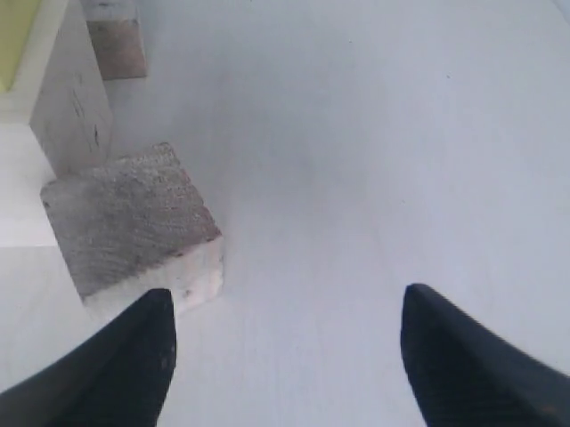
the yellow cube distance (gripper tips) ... 130 millimetres
